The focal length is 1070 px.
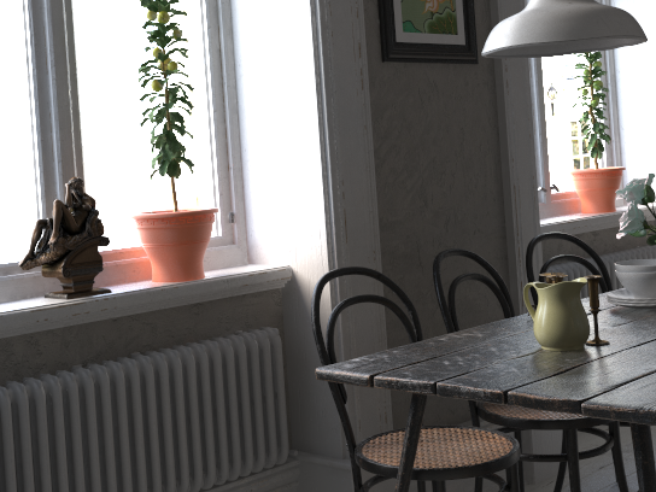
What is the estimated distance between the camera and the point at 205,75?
349 cm

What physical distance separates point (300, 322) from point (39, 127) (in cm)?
102

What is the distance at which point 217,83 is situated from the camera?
3.49 m

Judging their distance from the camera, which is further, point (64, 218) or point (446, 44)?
point (446, 44)

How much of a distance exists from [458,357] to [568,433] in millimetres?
662

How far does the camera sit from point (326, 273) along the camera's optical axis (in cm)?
309

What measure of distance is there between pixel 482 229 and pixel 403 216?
0.45 meters

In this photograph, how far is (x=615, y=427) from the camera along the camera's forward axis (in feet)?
11.0

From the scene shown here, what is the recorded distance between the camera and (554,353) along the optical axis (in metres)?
2.63

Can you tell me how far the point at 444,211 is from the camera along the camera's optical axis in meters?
3.72

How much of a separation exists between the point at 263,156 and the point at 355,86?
38 centimetres

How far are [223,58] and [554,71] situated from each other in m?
8.67

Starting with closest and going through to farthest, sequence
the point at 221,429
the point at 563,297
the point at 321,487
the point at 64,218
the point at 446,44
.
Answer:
the point at 563,297 → the point at 64,218 → the point at 221,429 → the point at 321,487 → the point at 446,44

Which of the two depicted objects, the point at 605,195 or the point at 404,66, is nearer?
the point at 404,66

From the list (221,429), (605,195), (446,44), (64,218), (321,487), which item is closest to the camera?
(64,218)

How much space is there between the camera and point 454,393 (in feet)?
7.72

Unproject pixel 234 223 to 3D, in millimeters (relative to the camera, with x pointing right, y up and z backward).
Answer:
(-310, 74, -3529)

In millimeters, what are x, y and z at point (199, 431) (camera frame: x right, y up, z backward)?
(-368, -526, -3079)

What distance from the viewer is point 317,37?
3.25m

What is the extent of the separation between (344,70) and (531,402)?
4.69ft

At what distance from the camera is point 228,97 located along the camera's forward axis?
3.49 metres

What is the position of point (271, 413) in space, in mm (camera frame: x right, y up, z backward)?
(-172, -504, -3281)
